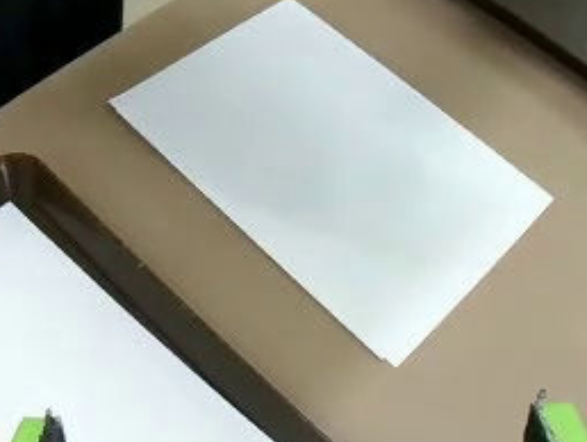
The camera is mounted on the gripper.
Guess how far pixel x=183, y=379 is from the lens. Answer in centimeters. 52 cm
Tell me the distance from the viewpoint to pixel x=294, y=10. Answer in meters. 0.73 m
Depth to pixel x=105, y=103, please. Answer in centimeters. 64 cm
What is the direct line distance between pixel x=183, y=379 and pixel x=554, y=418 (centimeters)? 42 cm
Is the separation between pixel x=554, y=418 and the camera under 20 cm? yes
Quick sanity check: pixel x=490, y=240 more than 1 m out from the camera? no
